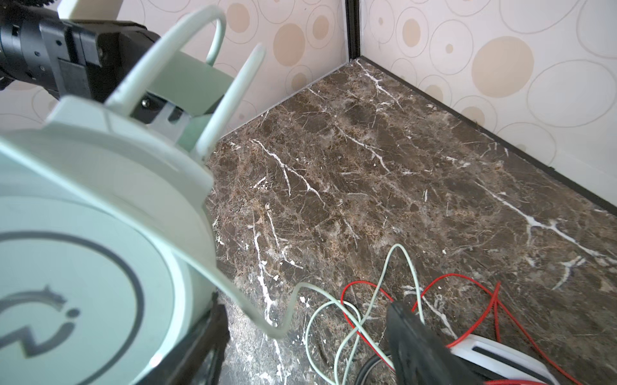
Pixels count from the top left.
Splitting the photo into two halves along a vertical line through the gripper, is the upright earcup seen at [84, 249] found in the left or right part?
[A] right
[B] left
B
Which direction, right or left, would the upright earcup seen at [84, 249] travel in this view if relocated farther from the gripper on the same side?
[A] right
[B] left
B
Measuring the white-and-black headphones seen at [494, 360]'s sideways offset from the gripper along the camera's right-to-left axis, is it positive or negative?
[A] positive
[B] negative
B
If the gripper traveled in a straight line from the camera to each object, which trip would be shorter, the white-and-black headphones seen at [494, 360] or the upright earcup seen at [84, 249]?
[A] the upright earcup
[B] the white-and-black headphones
A
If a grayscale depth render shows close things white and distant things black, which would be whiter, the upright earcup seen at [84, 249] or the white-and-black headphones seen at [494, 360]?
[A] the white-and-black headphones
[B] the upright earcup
B
